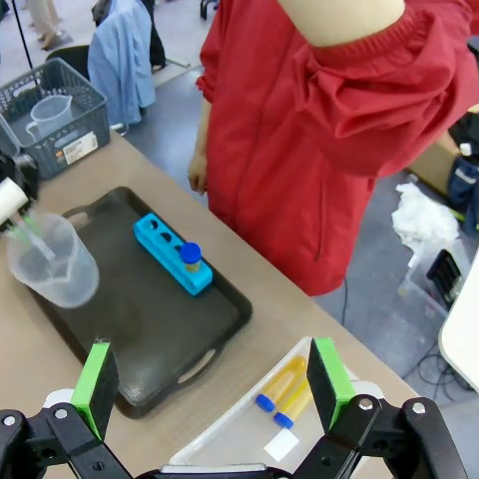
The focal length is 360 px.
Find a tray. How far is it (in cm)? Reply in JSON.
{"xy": [168, 333], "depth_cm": 61.3}
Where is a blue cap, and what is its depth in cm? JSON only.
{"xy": [190, 249], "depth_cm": 56.8}
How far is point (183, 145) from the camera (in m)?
2.102
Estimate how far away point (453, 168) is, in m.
1.705
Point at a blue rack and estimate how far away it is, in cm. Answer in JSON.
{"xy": [154, 235], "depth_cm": 64.6}
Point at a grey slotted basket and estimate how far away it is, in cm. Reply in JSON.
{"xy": [54, 77], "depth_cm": 88.1}
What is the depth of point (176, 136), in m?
2.138
